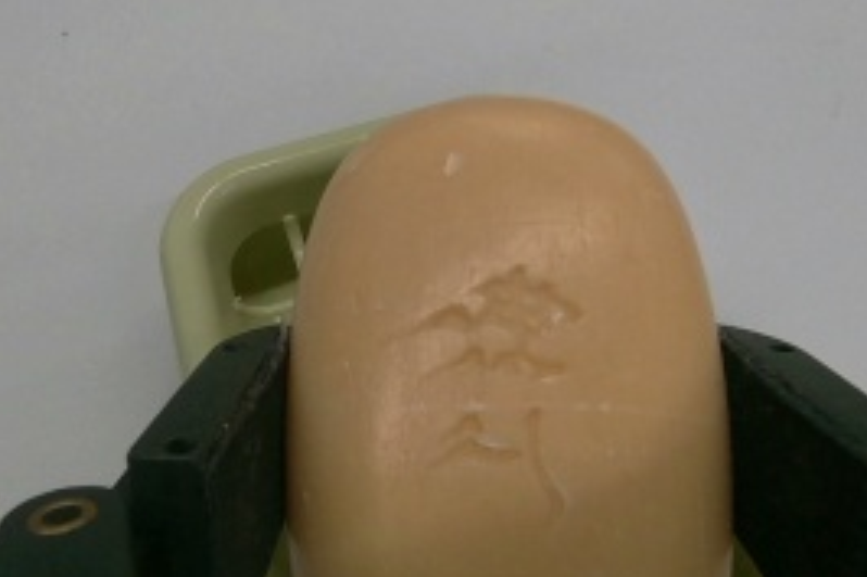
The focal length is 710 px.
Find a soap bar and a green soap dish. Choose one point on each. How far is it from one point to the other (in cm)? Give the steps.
Soap bar: at (506, 454), depth ≈ 7.6 cm
Green soap dish: at (239, 223), depth ≈ 14.2 cm
Gap in the image plane ≈ 5.8 cm
Depth gap = 14.2 − 7.6 = 6.6 cm
Distance = √(gap in the image plane² + depth gap²) = √(5.8² + 6.6²) = 8.8 cm
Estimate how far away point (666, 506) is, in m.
0.077
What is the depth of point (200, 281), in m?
0.130
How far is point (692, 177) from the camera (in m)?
0.178
